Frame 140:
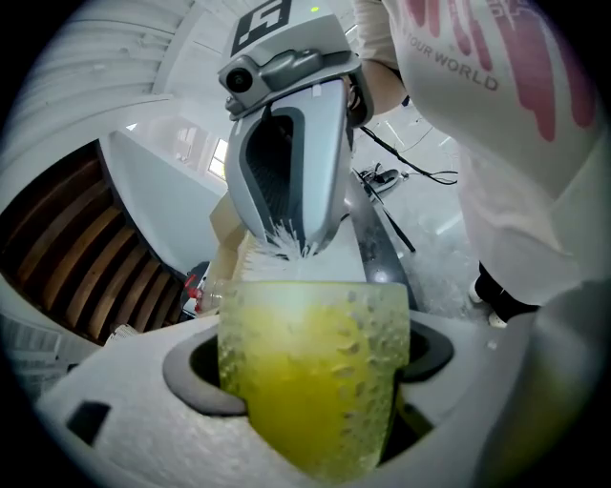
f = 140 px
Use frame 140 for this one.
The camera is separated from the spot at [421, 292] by 667 mm.
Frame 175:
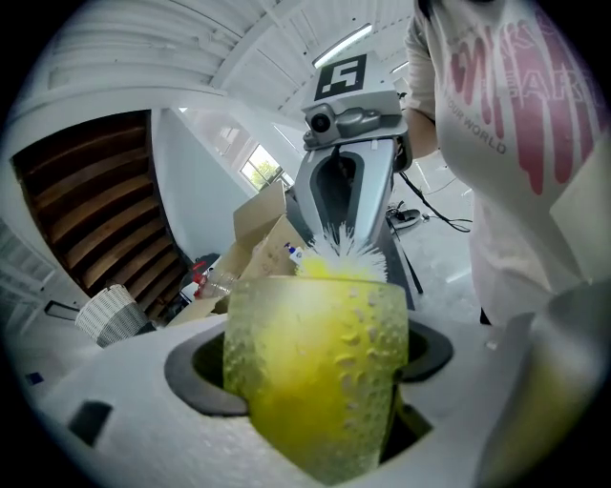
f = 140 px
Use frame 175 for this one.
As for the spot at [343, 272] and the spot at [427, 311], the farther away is the spot at [427, 311].
